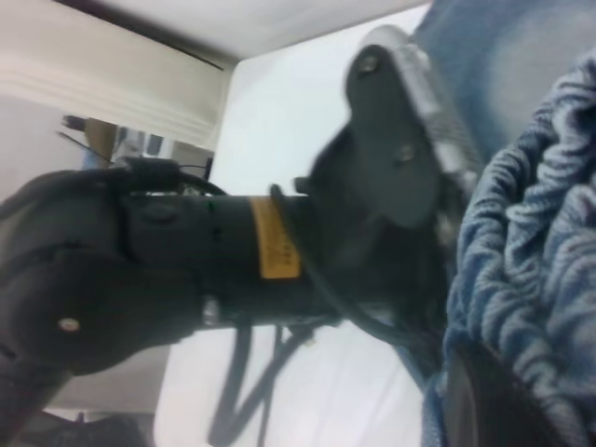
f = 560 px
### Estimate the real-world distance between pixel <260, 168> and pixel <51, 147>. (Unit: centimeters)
249.6 cm

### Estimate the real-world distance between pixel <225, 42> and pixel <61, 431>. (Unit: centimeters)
232.6 cm

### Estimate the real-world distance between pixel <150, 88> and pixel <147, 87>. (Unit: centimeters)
0.5 cm

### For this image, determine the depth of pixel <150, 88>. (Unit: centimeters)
92.8 cm

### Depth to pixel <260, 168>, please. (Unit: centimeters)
72.6 cm

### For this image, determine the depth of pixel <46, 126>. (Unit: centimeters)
284.0 cm

